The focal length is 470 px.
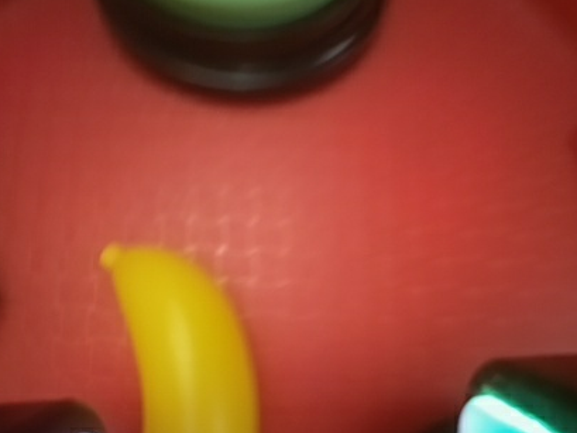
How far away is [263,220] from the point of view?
5.28 inches

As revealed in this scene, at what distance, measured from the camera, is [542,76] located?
15.3 cm

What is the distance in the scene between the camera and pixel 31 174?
0.133 metres

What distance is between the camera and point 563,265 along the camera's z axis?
0.451ft

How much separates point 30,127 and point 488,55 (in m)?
0.144

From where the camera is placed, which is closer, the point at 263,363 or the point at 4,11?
the point at 263,363

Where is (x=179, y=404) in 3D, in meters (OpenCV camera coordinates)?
(-0.024, 0.041, 0.099)

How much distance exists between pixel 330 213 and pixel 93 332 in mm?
74

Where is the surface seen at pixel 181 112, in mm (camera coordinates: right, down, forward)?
(-32, -31, 141)

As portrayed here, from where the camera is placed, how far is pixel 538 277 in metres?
0.136

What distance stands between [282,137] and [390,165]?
0.109ft

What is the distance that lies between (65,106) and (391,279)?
10.8cm

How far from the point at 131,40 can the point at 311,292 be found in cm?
8.7

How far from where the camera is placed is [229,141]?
0.457 ft

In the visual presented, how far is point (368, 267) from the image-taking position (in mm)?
133

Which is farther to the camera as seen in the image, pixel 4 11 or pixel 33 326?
pixel 4 11

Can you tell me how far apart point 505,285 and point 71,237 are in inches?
4.96

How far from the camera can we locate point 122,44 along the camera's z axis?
0.145 metres

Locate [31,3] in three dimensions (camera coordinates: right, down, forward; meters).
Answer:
(-0.080, -0.067, 0.147)

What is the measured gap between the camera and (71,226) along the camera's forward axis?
5.13 inches
